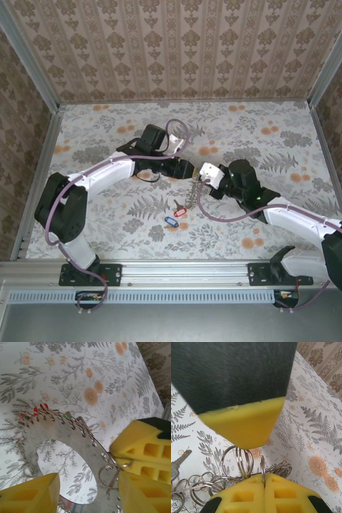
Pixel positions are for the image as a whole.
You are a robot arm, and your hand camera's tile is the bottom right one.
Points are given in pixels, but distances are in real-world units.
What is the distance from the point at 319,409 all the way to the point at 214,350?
406 mm

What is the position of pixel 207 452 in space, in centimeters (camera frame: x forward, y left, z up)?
(22.6, 7.9, -4.0)

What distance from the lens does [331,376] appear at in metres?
0.509

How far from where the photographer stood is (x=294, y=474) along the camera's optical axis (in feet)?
0.845

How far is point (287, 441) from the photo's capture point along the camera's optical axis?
0.962 feet

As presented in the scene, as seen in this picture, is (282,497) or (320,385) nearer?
(282,497)

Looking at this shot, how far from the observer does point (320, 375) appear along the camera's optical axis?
54.4 cm

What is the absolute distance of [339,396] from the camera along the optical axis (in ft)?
1.648

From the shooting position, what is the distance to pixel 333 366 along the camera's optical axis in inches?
19.59

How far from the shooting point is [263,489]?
69 millimetres

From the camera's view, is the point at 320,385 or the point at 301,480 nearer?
the point at 301,480

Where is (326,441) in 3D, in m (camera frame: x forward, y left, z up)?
(0.335, -0.173, -0.035)

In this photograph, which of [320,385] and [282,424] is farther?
[320,385]

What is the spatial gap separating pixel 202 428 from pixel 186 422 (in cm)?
2.9

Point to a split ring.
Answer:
(241, 463)

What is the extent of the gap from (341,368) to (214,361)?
0.565 meters

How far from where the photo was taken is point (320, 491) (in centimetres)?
25.7

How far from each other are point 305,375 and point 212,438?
393 millimetres
